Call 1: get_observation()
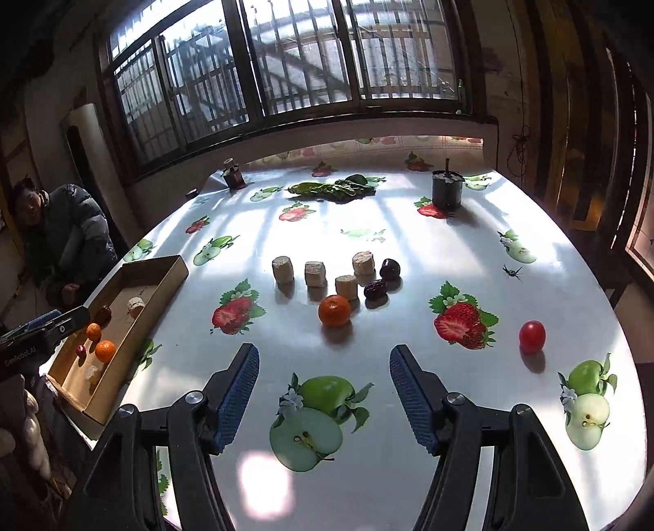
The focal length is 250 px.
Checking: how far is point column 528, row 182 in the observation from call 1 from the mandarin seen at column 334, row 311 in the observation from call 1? 152.1 centimetres
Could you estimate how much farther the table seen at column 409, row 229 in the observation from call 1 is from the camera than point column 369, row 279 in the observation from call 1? 7.0 centimetres
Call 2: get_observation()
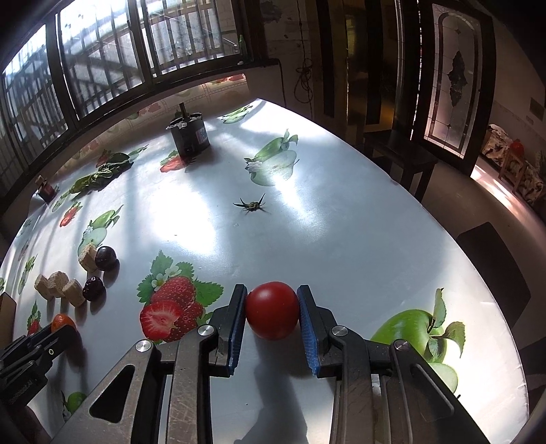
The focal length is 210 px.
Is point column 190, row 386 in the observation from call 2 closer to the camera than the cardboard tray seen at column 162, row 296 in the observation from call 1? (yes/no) yes
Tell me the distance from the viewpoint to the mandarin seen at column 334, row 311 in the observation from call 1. 24.4 centimetres
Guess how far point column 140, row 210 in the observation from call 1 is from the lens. 170.5 centimetres
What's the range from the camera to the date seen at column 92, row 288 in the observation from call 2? 14.4 centimetres
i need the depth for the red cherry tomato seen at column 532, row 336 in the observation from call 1 16.7 centimetres
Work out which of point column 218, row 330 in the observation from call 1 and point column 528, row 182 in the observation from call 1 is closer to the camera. point column 218, row 330 in the observation from call 1
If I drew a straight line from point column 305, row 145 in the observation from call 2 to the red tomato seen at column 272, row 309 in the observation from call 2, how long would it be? 18.7 centimetres
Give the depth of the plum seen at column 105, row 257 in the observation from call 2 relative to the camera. 16.4 centimetres
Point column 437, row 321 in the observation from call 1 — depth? 23.6 centimetres
